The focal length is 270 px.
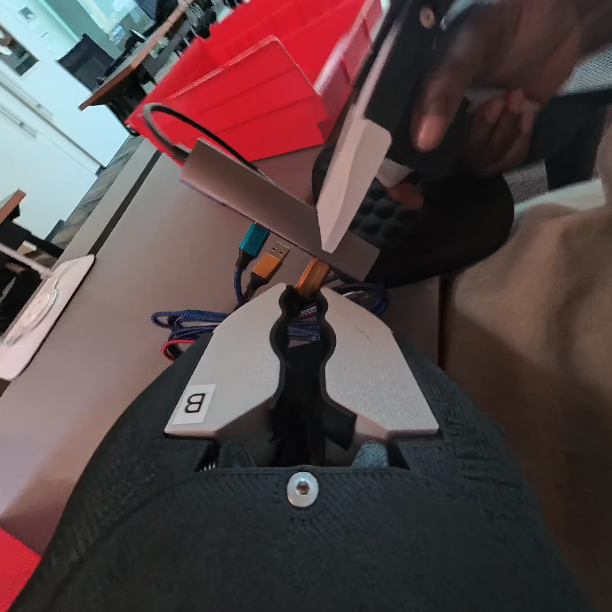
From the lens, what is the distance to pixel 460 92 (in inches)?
4.47

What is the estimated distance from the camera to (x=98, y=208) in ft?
2.084

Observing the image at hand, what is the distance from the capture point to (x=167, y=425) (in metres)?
0.067

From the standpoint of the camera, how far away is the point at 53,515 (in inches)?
8.85

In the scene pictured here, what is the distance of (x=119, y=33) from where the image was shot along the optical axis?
3.971 meters

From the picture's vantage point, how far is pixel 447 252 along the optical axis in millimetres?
160

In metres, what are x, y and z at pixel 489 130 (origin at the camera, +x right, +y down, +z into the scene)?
(0.094, -0.090, 0.137)

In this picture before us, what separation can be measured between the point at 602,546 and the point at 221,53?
65.1 cm

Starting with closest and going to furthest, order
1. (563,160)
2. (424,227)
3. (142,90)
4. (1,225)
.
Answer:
(424,227), (563,160), (1,225), (142,90)

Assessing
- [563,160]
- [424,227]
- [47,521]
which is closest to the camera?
[424,227]

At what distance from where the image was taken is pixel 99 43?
13.009 ft

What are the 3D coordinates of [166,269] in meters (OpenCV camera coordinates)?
(-0.178, -0.046, 0.341)

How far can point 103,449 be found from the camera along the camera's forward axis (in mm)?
62

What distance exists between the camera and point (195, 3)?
2237 mm

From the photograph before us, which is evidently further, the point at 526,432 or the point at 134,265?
the point at 134,265

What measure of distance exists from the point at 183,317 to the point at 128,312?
0.641 feet

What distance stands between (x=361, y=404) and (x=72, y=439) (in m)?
0.325

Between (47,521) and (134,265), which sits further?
(134,265)

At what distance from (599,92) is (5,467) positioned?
0.698m

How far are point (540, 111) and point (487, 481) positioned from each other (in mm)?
182

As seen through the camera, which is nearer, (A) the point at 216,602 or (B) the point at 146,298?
(A) the point at 216,602

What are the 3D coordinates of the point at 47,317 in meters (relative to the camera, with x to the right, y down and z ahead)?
(-0.422, 0.019, 0.437)

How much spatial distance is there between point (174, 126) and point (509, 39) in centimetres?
36.3
